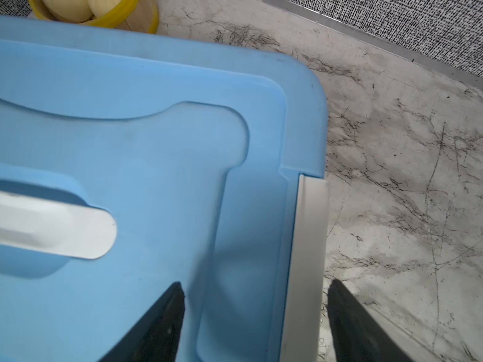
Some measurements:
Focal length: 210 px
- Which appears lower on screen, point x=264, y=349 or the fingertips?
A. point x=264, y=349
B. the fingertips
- A.
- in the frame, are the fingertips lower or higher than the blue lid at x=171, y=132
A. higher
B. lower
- B.
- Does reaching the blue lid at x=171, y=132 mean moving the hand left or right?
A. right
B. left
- B.
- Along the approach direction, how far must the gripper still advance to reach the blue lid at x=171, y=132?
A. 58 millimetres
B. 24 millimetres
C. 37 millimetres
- A.
